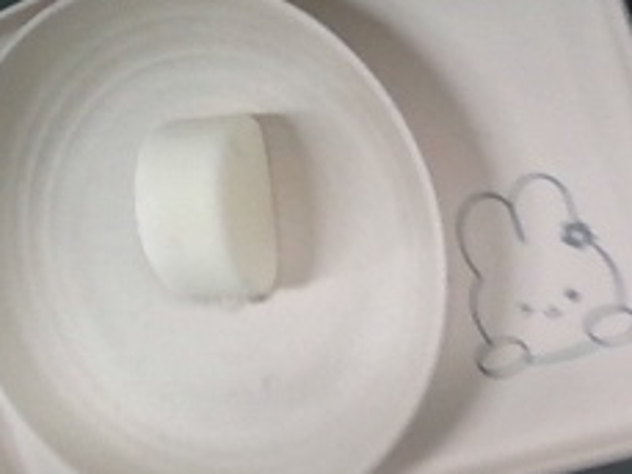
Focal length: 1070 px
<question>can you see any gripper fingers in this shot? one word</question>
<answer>No</answer>
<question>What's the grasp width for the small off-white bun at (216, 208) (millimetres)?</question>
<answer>47 mm.</answer>
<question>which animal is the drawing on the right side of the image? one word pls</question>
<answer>Rabbit</answer>
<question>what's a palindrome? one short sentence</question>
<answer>A palindrome is a word or phrase that reads the same forwards and backwards.</answer>
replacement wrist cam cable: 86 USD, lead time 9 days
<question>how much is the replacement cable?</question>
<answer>86 USD</answer>
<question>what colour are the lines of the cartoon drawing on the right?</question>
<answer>dark grey</answer>
